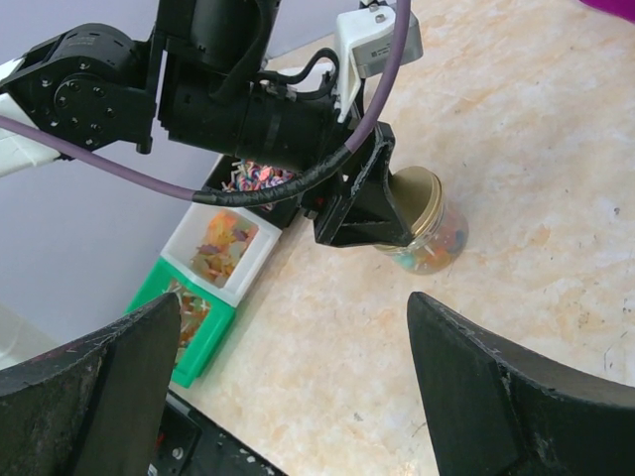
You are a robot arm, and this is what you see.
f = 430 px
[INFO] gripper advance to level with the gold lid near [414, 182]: 206 mm.
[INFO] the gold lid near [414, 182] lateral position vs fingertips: 102 mm right.
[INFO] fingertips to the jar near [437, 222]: 252 mm.
